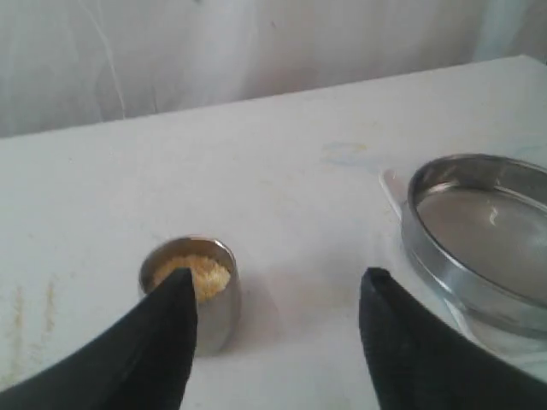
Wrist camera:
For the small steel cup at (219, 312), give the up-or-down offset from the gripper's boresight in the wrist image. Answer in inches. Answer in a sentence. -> In the end effector frame, the vertical misalignment between the approach axis and the small steel cup at (219, 312) is 4.2 inches down.
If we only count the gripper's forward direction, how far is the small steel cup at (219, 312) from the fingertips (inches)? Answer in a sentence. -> Measured along the approach axis, the fingertips are short of the small steel cup at (219, 312) by 5.3 inches.
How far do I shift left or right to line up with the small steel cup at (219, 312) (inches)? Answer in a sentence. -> Lining my fingers up with the small steel cup at (219, 312) takes a sideways move of 1.5 inches to the left.
